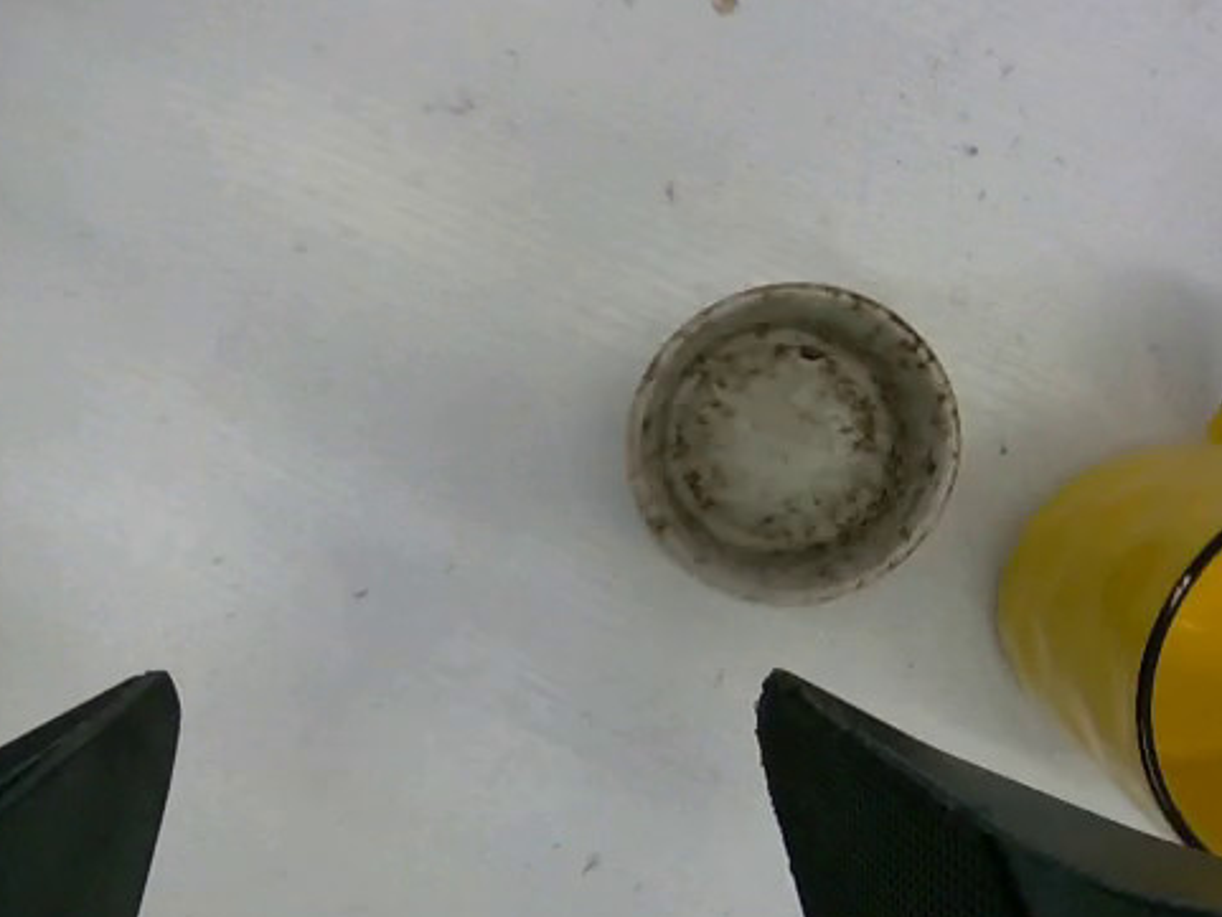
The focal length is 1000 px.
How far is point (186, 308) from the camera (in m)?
0.266
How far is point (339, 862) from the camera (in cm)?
28.7
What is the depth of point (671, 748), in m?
0.267
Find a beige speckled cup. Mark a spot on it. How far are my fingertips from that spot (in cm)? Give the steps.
Where the fingertips would meet: at (460, 661), depth ≈ 14.9 cm
Beige speckled cup: at (796, 443), depth ≈ 24.3 cm
Ahead = object depth - fingertip depth = 24.3 - 14.9 = 9.4 cm
Right of the fingertips ≈ 8.1 cm
Down from the fingertips ≈ -4.2 cm
Straight-line distance = √(ahead² + right² + down²) = √(9.4² + 8.1² + (-4.2)²) = 13.1 cm
